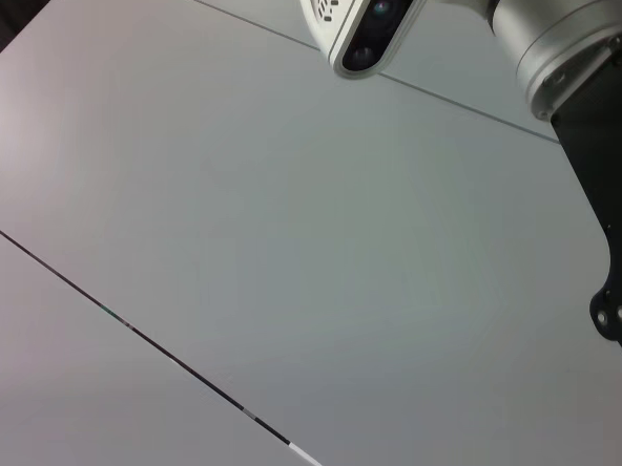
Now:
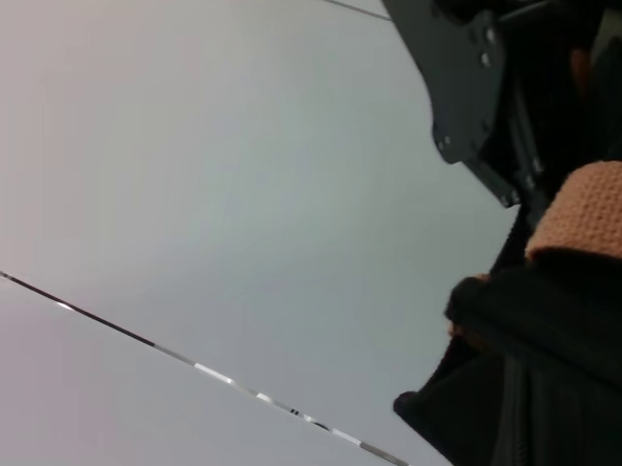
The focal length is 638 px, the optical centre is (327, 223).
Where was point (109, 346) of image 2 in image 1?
[233, 419]
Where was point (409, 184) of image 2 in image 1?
[554, 300]
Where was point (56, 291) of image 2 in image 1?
[191, 355]
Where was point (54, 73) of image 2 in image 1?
[220, 153]
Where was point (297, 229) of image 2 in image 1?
[431, 329]
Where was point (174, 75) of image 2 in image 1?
[328, 165]
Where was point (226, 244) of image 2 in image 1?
[357, 333]
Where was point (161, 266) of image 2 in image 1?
[292, 346]
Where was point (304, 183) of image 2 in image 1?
[442, 283]
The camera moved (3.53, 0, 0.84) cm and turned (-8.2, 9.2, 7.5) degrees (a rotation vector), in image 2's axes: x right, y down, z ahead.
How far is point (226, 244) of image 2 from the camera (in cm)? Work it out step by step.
Match in image 1: (357, 333)
Lens distortion: small
Corrected for the turn = (357, 333) rotated by (8.2, -9.2, -7.5) degrees = (263, 243)
Disparity in x = 263 - 226 = 37 px
Pixels from centre = 263 - 327 = -64 px
Depth = (focal length * move right - pixels from centre * move ahead) / disparity = (638 * 3.53 - (-64) * 0.84) / 37 = (2252.14 - (-53.76)) / 37 = 2305.9 / 37 = 62.3 cm
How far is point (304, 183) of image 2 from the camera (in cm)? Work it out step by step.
Match in image 1: (442, 283)
Lens distortion: small
Corrected for the turn = (442, 283) rotated by (8.2, -9.2, -7.5) degrees = (339, 183)
Disparity in x = 339 - 304 = 35 px
Pixels from centre = 339 - 327 = 12 px
Depth = (focal length * move right - pixels from centre * move ahead) / disparity = (638 * 3.53 - 12 * 0.84) / 35 = (2252.14 - 10.08) / 35 = 2242.06 / 35 = 64.1 cm
